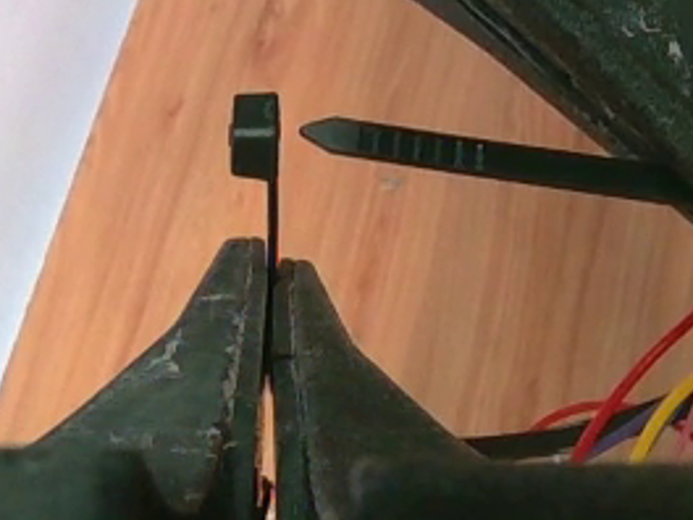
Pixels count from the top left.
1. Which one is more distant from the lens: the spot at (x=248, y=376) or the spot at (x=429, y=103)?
the spot at (x=429, y=103)
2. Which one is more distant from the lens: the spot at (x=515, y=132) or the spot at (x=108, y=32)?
the spot at (x=108, y=32)
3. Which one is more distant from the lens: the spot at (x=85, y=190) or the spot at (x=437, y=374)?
the spot at (x=85, y=190)
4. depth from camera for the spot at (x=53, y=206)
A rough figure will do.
0.57 m or so.
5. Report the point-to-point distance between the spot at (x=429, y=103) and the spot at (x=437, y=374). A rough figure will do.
Straight line: 0.10 m.
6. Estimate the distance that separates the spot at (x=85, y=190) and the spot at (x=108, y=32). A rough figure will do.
It's about 0.11 m.
